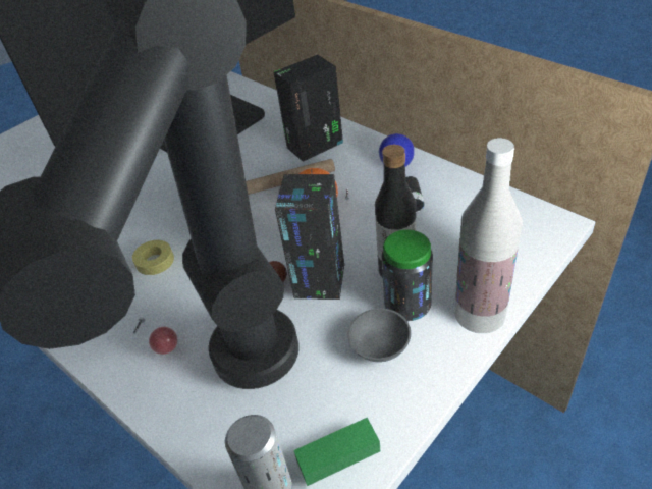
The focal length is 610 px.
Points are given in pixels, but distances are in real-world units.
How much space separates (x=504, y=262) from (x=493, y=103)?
1.976 ft

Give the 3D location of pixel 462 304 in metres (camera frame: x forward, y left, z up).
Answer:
(0.848, -0.191, -0.084)

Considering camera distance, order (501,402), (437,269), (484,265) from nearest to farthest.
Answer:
(484,265)
(437,269)
(501,402)

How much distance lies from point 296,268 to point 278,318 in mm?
77

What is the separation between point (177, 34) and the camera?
1.657ft

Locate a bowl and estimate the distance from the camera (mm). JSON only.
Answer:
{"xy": [379, 334], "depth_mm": 879}

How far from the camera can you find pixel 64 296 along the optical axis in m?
0.459

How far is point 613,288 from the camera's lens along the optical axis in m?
2.027

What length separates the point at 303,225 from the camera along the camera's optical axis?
0.836 m

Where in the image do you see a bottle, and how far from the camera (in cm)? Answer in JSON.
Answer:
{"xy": [488, 247], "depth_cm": 74.4}

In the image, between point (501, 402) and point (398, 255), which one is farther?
point (501, 402)

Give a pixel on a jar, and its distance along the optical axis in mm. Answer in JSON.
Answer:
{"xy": [408, 273], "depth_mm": 817}

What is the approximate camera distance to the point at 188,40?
0.512 m

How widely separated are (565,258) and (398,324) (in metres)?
0.302

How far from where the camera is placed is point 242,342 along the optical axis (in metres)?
0.808

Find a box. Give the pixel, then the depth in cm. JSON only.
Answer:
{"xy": [310, 106], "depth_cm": 113.0}

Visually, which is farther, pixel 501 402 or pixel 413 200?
pixel 501 402

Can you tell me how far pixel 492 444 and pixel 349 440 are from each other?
3.571ft

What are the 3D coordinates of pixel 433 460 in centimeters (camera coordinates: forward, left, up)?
(167.3, -29.7, -59.8)

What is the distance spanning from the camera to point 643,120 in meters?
1.057

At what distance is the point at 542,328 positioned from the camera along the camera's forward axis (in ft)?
5.166
